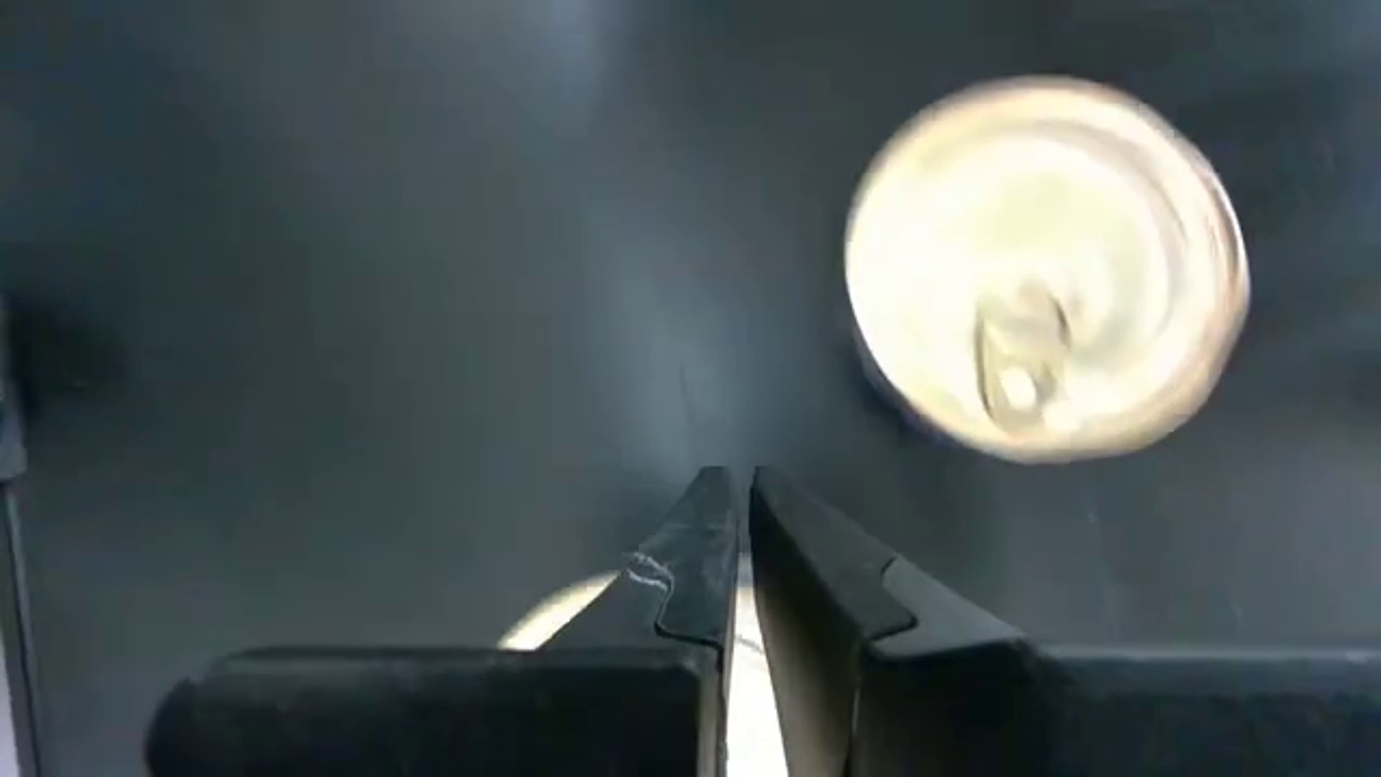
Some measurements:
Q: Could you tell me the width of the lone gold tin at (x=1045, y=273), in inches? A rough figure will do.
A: 3 in
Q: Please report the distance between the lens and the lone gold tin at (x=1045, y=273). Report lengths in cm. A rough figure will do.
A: 17 cm
